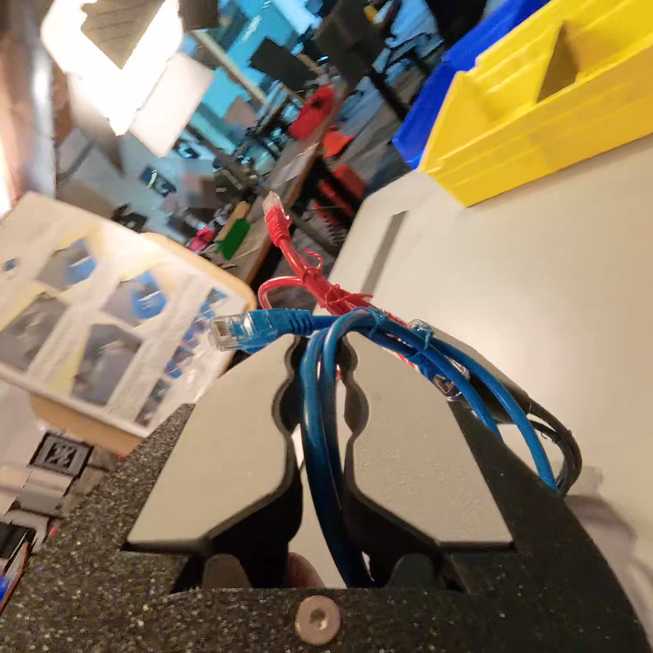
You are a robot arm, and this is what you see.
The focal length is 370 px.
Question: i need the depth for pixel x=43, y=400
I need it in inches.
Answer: 20.9 in

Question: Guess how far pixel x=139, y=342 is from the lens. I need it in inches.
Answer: 23.1 in

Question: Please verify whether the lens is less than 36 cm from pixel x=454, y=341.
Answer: yes

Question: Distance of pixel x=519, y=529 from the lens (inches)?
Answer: 2.4 in

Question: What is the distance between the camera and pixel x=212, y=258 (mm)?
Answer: 2284 mm

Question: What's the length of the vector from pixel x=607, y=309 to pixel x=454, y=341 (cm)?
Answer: 25.1 cm

